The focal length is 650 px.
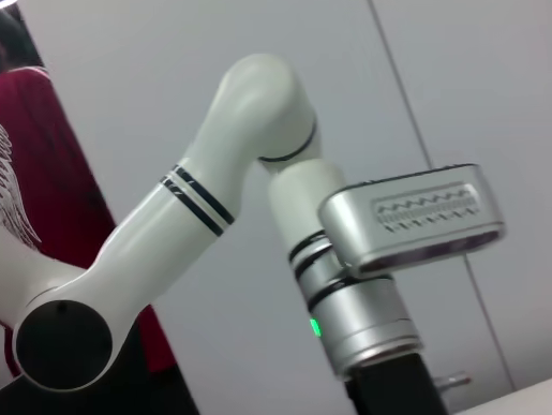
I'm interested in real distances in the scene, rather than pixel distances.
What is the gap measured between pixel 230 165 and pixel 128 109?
13.97 inches

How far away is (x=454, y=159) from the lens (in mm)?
788

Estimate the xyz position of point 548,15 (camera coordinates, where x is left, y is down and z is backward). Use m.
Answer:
(-0.310, -0.219, -0.753)

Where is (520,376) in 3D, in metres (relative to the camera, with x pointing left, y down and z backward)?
(-0.309, 0.215, -0.832)

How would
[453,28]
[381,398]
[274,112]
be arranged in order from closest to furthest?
1. [381,398]
2. [274,112]
3. [453,28]

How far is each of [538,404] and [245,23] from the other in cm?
54.9

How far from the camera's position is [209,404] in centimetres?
86.5

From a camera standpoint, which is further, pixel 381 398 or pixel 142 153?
pixel 142 153

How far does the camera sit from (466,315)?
0.825 meters

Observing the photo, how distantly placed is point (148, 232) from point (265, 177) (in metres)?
0.328

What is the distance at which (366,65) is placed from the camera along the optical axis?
77.6 cm

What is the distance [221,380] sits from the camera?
0.858 m

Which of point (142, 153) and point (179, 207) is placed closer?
point (179, 207)

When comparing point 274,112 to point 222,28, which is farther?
point 222,28

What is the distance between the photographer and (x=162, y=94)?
2.632ft

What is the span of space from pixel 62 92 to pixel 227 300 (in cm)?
33.5

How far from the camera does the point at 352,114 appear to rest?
0.787m

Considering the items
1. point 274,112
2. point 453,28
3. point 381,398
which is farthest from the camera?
point 453,28

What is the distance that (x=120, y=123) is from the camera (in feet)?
2.668

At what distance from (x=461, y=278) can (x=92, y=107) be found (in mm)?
508

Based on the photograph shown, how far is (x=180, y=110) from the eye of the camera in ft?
2.634

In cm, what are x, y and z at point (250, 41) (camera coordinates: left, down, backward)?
(3.1, -20.0, -78.3)

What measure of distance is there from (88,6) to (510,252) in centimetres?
59.7
